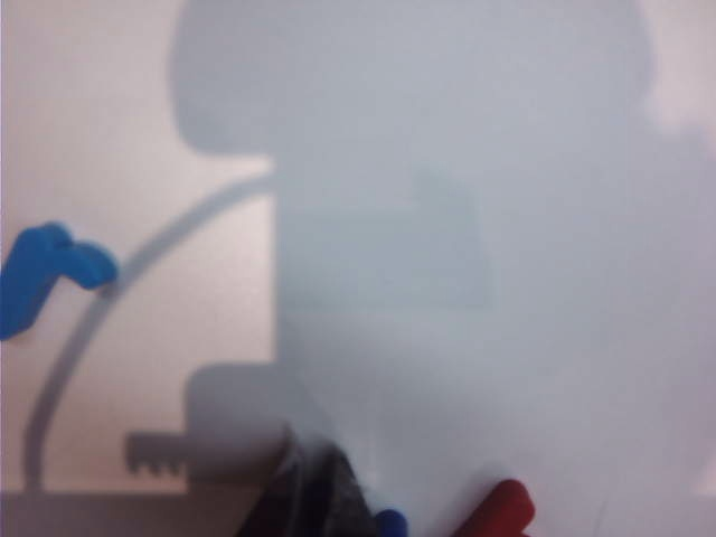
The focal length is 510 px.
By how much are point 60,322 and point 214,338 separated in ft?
0.10

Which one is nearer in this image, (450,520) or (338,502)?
(338,502)

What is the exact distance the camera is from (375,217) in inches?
3.69

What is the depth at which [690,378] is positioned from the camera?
10.0 centimetres

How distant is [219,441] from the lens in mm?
103

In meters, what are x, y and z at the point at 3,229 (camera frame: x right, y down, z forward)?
(-0.066, -0.007, 0.094)

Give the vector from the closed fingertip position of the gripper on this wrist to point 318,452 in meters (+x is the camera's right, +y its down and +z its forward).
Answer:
(0.000, 0.000, 0.007)

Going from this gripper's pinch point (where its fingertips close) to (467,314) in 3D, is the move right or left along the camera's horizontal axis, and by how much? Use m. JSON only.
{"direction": "right", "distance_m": 0.029}

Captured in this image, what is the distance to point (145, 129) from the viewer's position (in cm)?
9.0

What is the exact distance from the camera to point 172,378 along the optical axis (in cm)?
10.0

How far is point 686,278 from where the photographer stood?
9.6cm

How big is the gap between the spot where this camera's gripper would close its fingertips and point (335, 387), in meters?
0.01

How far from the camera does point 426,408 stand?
10.2 cm

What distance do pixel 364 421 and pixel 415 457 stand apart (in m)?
0.01

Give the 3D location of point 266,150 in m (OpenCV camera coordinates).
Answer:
(-0.017, -0.021, 0.091)

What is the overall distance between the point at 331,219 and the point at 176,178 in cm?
2.9

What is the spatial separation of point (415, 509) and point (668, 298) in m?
0.07

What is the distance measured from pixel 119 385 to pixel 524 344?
7.9 cm

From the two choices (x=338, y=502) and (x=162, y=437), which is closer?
(x=338, y=502)

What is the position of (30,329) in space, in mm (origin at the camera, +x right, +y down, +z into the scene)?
(-64, 12, 98)

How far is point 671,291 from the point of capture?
0.10 m

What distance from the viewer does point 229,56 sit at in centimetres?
8.8

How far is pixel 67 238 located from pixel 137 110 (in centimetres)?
2.7
